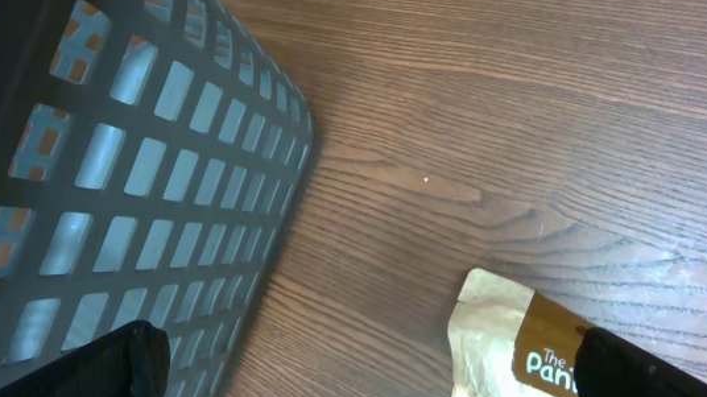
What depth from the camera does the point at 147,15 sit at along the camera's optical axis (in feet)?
0.543

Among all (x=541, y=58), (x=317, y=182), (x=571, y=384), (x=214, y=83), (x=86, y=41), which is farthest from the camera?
(x=317, y=182)

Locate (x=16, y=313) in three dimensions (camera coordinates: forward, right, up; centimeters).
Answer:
(15.8, -12.2, -4.2)

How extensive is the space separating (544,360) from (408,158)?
0.571 ft

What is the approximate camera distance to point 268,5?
16.55 inches

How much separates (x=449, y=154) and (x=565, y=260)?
0.371 ft

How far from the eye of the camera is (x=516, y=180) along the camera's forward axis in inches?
12.25

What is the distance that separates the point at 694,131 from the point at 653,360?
0.898 feet

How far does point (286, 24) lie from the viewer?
0.409m

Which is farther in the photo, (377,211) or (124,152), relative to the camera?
(377,211)

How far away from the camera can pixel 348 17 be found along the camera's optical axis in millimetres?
384

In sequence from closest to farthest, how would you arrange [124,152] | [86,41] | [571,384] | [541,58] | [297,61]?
[86,41] → [124,152] → [571,384] → [541,58] → [297,61]

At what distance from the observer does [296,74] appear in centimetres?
39.6

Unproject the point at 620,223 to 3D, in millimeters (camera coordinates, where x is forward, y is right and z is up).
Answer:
(282, 181, -17)

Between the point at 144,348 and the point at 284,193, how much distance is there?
0.241 meters

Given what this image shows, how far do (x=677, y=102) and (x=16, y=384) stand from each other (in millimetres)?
356

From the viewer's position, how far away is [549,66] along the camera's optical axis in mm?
314

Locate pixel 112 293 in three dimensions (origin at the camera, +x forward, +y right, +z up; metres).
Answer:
(0.198, -0.110, -0.043)

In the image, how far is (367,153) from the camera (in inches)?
14.11

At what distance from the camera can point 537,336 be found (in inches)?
9.92

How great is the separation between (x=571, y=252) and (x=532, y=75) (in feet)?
0.439

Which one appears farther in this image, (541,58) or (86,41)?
(541,58)
